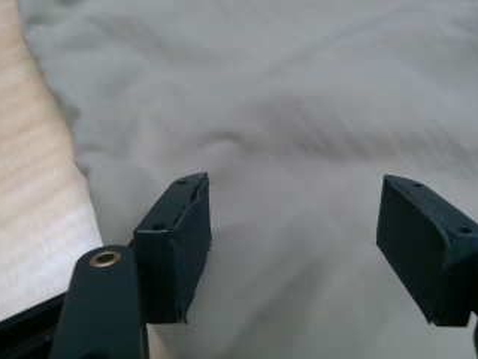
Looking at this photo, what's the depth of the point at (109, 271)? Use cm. 6.3
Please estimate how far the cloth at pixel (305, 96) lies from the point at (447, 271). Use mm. 118
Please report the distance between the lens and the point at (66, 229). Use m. 0.134
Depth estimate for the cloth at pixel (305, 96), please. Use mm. 164
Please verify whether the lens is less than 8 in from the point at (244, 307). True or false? True.
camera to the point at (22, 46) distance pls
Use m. 0.177
